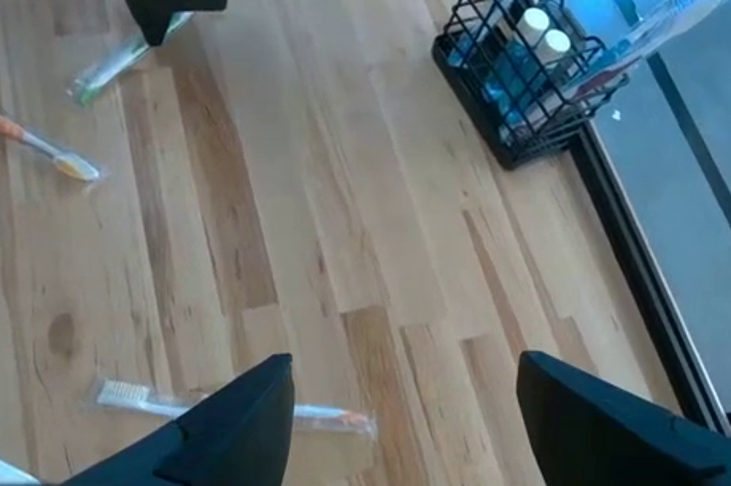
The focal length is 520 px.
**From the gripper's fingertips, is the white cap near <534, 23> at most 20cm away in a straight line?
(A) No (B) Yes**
A

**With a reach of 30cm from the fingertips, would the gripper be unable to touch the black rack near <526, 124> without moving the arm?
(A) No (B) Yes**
B

